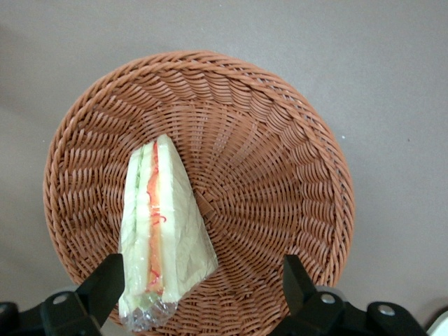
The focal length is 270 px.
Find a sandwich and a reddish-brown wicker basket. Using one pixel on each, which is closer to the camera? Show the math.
Sandwich: at (164, 227), depth ≈ 21.2 cm
Reddish-brown wicker basket: at (295, 183), depth ≈ 27.4 cm
Depths: 21.2 < 27.4
Answer: sandwich
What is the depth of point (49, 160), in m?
0.26
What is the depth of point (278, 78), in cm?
21.4
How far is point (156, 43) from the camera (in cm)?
27.6
